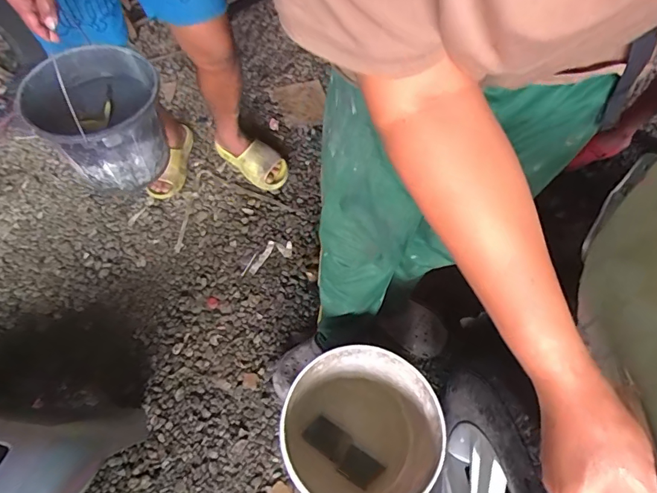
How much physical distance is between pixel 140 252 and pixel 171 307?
19.0 cm

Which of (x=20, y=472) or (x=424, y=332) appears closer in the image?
(x=20, y=472)

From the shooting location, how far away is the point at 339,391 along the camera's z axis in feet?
3.485

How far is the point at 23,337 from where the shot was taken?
3.545ft

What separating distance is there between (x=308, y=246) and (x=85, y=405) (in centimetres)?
67.6

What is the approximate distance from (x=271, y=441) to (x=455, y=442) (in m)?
0.438

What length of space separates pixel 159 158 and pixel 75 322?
1.587ft

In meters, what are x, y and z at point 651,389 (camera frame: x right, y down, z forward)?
(0.275, 0.122, 0.388)

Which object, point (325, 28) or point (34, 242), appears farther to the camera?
point (34, 242)

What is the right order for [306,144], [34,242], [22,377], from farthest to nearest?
1. [306,144]
2. [34,242]
3. [22,377]

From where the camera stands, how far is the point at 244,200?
1.302 meters

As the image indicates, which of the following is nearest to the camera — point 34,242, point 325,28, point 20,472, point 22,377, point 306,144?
point 325,28

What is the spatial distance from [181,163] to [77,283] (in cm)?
44.5

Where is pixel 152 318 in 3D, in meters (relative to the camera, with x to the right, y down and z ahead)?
(-0.458, 0.188, 1.136)

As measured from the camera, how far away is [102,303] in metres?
1.135

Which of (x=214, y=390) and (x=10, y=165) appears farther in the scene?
(x=10, y=165)

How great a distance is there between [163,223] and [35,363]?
47.2 cm

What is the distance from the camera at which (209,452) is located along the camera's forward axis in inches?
39.88

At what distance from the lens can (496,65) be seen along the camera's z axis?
319 mm

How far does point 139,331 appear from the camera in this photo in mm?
1114

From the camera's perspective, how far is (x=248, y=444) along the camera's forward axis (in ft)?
3.363

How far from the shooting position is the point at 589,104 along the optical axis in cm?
54.5

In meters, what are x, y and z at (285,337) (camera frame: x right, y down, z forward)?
(-0.113, 0.235, 1.137)
